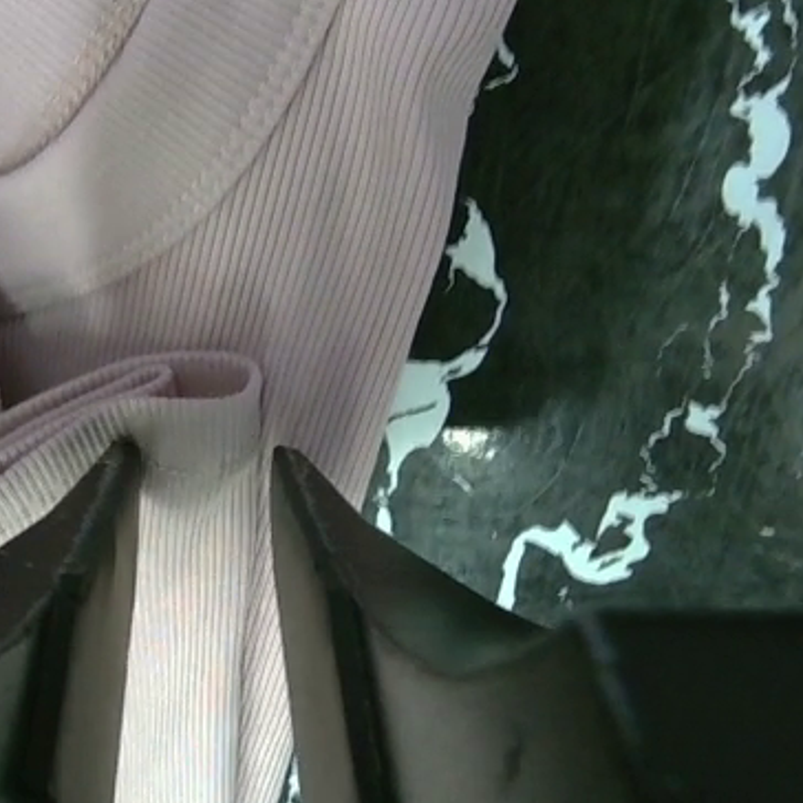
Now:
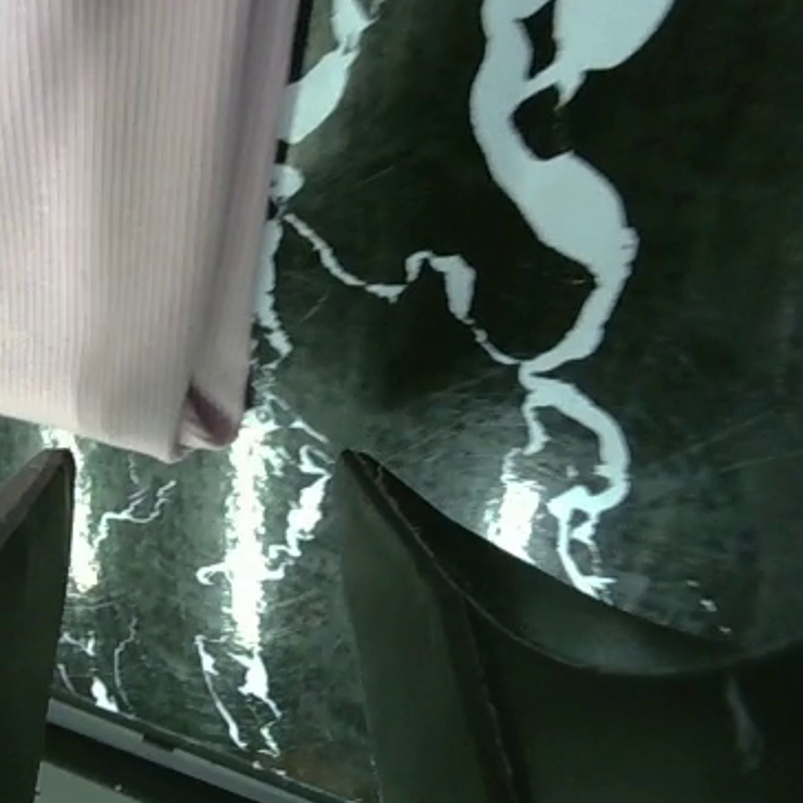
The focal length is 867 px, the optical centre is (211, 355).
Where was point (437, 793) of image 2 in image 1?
on the gripper
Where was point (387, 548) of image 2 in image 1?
on the gripper
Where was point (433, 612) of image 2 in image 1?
on the gripper
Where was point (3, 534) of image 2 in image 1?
on the gripper
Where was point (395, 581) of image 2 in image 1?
on the gripper
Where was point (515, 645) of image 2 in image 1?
on the gripper
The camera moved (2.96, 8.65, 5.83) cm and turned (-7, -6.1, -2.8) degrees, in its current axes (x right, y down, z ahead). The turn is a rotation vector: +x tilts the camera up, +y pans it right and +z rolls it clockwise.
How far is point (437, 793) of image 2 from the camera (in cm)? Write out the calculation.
Same point in image 1: it moves with the camera, so can't triangulate
Depth by eye ≈ 8.1 cm
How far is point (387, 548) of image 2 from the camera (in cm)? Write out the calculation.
Same point in image 1: it moves with the camera, so can't triangulate
Depth by eye ≈ 10.3 cm
